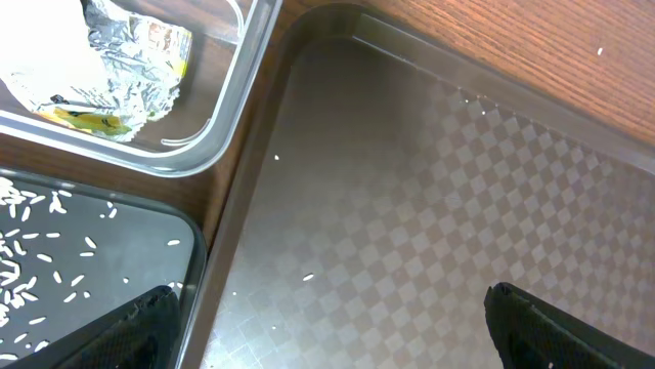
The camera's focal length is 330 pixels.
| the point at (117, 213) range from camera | 18.1 cm |
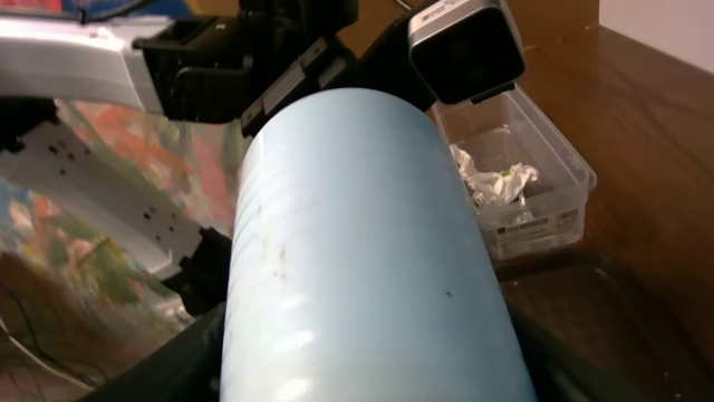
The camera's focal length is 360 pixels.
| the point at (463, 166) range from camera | 51.7 cm |
